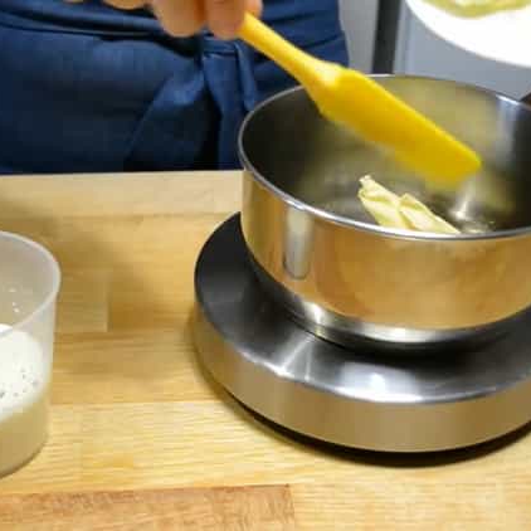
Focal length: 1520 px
Input: Depth estimate for the yellow silicone spatula, please. Report lengths in cm.
Output: 75.3
Input: What's the depth to the melting butter at pixel (400, 210)? Report lengths in cm.
Output: 77.8
